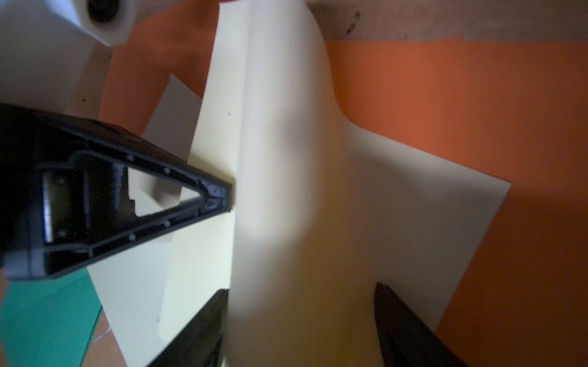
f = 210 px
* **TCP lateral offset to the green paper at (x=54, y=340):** 24.3cm to the left
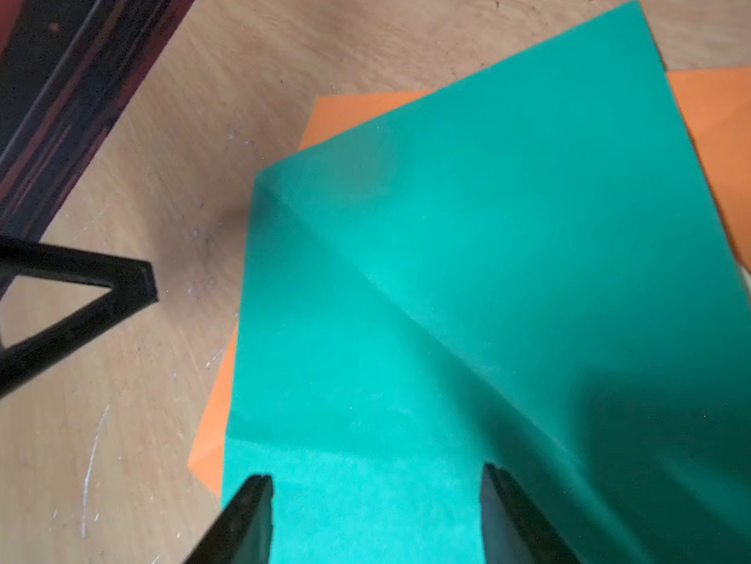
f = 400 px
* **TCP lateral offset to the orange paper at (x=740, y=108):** 10.8cm to the right
